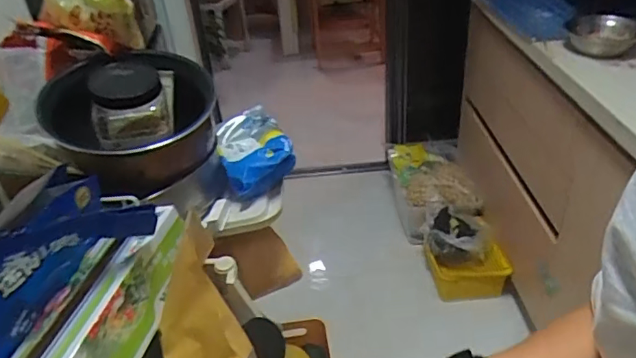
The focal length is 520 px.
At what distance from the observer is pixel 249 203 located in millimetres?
768

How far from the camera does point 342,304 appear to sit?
5.284 ft

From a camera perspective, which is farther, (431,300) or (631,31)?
(431,300)

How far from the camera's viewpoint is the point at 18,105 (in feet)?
2.150

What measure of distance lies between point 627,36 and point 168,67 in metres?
1.001

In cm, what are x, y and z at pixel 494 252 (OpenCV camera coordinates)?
(53.3, 22.1, 158.4)

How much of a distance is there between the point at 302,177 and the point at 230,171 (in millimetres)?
1241

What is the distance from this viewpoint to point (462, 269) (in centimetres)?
154.9

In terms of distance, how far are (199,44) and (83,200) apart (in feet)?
4.223

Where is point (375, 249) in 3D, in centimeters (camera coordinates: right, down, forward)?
(23.7, 28.7, 214.3)

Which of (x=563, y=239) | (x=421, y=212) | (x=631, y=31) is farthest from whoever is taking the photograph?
(x=421, y=212)

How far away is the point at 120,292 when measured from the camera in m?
0.499

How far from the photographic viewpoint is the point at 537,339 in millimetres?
392

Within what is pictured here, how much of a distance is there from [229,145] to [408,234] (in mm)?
988

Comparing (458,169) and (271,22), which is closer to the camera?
(458,169)

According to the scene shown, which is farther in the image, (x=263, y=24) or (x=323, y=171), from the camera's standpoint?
(x=263, y=24)

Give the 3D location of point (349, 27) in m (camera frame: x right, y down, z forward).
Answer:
(0.140, -0.668, 2.305)

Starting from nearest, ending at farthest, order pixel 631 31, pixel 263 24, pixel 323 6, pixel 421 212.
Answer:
pixel 631 31 < pixel 421 212 < pixel 323 6 < pixel 263 24

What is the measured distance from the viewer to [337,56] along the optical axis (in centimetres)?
249.1

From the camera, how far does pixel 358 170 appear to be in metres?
2.062

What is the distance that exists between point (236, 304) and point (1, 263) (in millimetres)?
268

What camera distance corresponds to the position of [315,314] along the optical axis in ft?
5.255

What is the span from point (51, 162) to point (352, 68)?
204.1cm
